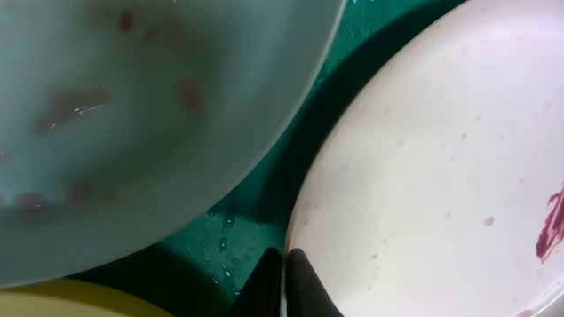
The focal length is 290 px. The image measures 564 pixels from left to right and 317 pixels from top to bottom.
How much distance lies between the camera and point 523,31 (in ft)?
0.316

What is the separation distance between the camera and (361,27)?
0.092m

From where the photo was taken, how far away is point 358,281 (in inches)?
4.44

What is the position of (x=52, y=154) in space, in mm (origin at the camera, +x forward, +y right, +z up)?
(84, -67, 1)

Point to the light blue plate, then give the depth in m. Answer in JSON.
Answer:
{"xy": [132, 124], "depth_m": 0.085}

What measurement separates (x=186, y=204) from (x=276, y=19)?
57 millimetres

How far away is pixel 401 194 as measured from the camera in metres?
0.106

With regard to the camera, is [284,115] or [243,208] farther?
[243,208]

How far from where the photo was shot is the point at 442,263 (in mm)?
123

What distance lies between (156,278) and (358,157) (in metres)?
0.086

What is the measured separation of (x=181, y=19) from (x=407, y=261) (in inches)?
4.65

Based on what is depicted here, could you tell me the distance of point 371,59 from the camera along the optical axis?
0.094 meters

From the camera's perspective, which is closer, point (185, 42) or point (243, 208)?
point (185, 42)

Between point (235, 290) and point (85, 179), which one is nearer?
point (85, 179)

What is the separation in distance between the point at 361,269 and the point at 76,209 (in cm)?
10.1

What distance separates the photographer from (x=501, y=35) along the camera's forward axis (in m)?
0.095

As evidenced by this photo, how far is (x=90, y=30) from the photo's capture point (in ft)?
0.244

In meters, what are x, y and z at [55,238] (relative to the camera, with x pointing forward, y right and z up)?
(0.085, -0.067, -0.024)
